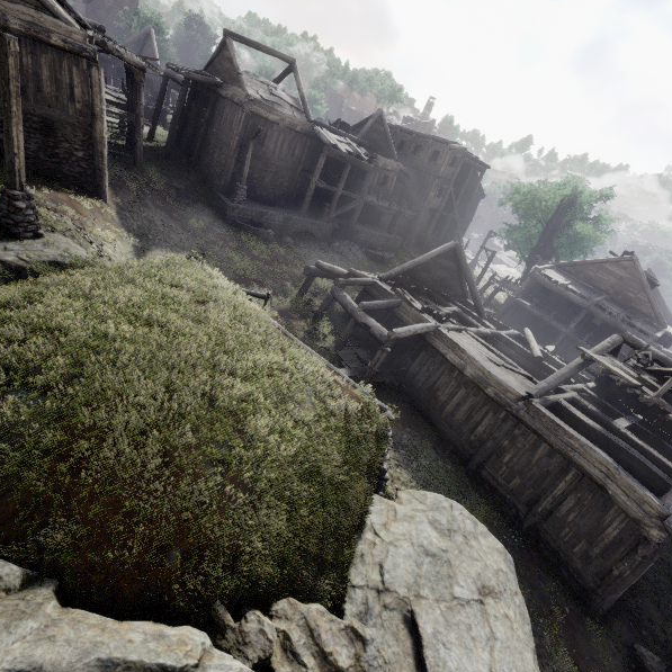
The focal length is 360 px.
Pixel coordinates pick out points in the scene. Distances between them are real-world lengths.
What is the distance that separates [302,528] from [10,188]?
38.2 feet

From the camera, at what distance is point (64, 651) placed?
3920 mm

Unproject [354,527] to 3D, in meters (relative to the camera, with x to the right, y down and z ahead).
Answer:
(0.42, 4.50, 8.55)

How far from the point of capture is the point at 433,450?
14.0m

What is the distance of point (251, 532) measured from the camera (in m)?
6.06

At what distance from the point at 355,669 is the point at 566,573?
9.43 metres

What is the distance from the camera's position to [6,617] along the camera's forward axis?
415 cm

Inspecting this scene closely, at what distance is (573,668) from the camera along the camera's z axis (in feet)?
30.1

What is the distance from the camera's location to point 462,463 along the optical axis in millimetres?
14127

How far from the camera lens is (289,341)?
10.0 metres

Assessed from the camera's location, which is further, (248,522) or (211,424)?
(211,424)

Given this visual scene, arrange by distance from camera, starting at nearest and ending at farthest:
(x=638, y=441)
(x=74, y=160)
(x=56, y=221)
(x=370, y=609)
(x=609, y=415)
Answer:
1. (x=370, y=609)
2. (x=56, y=221)
3. (x=638, y=441)
4. (x=74, y=160)
5. (x=609, y=415)

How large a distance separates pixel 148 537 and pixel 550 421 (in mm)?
12058

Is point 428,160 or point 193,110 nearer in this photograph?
point 193,110

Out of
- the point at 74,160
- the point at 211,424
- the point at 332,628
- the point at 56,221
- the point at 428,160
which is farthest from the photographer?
the point at 428,160

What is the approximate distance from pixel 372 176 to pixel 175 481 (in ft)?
96.8

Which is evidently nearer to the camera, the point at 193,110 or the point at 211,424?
the point at 211,424

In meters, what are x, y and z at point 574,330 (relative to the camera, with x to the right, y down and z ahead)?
(17.85, -0.45, 27.14)

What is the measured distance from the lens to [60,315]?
7.34 meters

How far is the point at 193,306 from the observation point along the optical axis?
902 cm

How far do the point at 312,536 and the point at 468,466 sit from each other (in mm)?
8838

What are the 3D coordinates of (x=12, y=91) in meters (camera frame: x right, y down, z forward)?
(-7.94, -6.01, 8.70)

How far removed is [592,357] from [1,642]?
1627 centimetres
